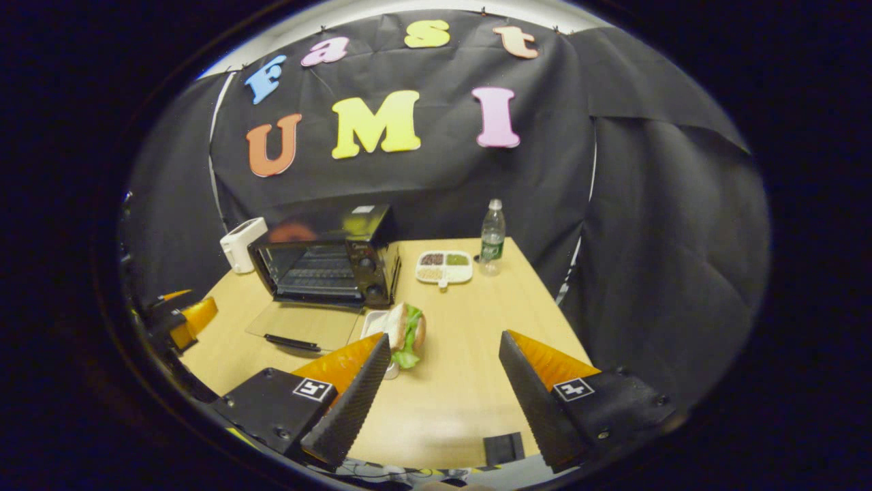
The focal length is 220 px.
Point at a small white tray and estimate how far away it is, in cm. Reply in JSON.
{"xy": [455, 273], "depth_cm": 58.3}
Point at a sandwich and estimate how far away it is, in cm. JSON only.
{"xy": [400, 322], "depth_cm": 31.1}
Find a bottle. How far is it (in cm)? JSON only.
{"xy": [494, 220], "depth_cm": 51.6}
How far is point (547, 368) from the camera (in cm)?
8.7
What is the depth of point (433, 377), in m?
0.314
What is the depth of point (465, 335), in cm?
39.9
